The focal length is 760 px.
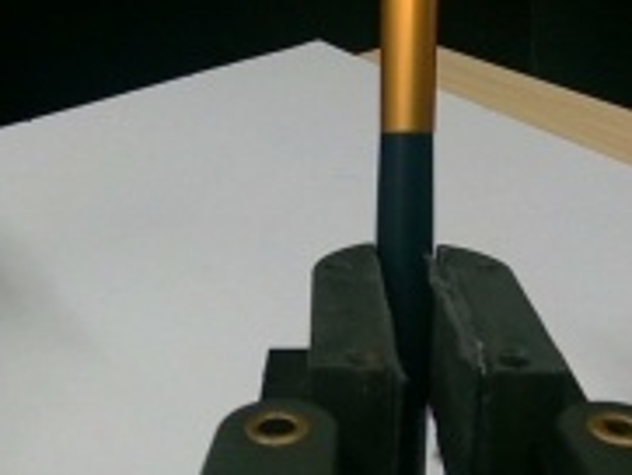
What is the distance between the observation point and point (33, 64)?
1108 millimetres

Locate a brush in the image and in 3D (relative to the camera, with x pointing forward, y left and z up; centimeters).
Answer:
(406,110), at (8.6, -1.0, 1.4)

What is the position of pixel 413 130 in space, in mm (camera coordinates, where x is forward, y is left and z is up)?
(86, -11, 12)

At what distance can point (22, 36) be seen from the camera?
1.082m

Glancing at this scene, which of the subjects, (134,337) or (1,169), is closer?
(134,337)

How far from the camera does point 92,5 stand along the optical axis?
3.778 feet

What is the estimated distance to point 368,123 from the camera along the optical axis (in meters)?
0.493

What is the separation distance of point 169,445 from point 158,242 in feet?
0.471

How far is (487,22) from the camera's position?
1.580 metres

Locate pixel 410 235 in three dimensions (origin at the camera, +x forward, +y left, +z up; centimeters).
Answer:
(8.9, -1.1, 0.0)

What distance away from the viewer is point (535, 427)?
2.78 inches

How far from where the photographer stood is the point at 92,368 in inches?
12.17

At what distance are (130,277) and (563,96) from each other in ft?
1.164

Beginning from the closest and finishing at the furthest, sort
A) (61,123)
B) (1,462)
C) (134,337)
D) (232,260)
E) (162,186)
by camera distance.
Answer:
1. (1,462)
2. (134,337)
3. (232,260)
4. (162,186)
5. (61,123)

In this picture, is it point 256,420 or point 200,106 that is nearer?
point 256,420

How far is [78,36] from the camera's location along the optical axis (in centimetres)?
115.2

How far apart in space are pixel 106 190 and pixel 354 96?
18.9 cm

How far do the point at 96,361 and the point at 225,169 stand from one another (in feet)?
0.563
